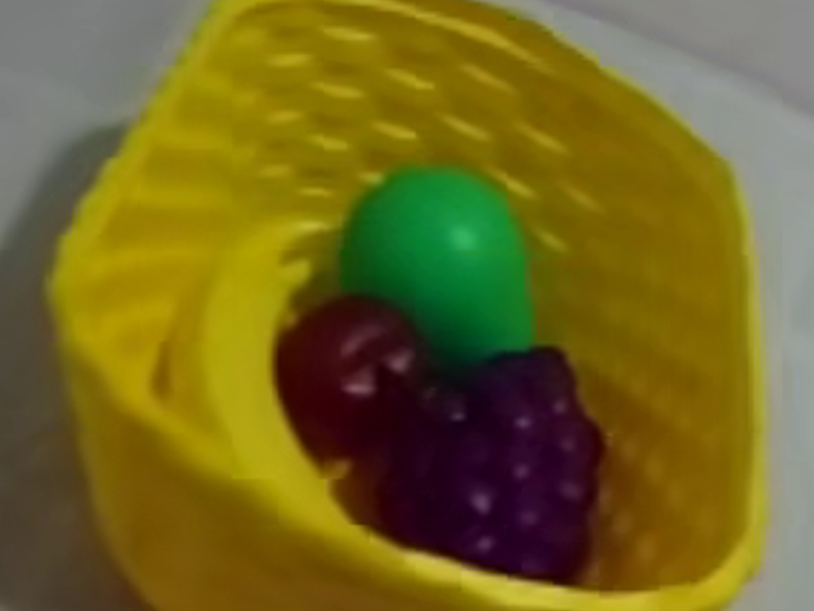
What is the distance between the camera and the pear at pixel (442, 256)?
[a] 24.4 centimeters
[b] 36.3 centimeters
[b]

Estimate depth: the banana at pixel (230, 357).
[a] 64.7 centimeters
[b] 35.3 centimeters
[b]

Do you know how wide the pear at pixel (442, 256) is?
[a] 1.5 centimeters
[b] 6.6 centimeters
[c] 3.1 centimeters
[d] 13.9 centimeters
[b]

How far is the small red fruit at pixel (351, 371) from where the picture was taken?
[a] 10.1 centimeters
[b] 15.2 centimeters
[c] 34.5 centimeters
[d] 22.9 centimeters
[c]

